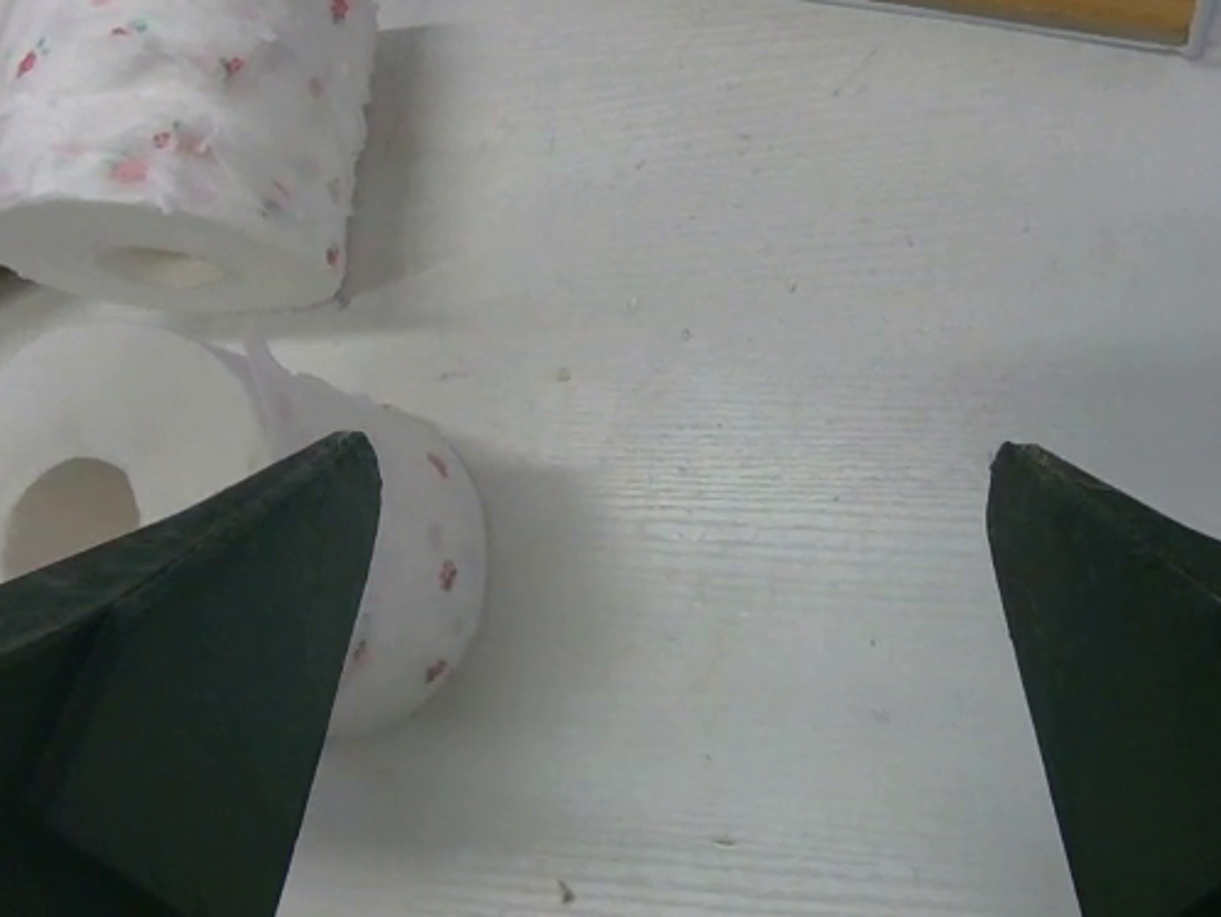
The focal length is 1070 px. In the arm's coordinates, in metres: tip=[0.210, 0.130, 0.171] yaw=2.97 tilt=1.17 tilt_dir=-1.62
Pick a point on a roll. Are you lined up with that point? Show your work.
Roll: pixel (177, 45)
Going straight down, the gripper lands at: (855, 547)
Offset right in the picture ≈ -0.183 m
Offset up in the picture ≈ 0.143 m
Picture right, in the arm's axes = (cos(yaw), sin(yaw)) = (cos(2.97), sin(2.97)) = (-0.985, 0.171)
Picture up, in the arm's axes = (-sin(yaw), cos(yaw)) = (-0.171, -0.985)
Move = offset right * picture right + offset up * picture up = -0.183 * (-0.985, 0.171) + 0.143 * (-0.171, -0.985) = (0.156, -0.172) m
New position = tip + move = (0.210, 0.130) + (0.156, -0.172) = (0.366, -0.042) m
Length of the move = sqrt(0.156^2 + (-0.172)^2) = 0.232 m
Lined up (within 0.02 m)? 0.232 >= 0.02, so no
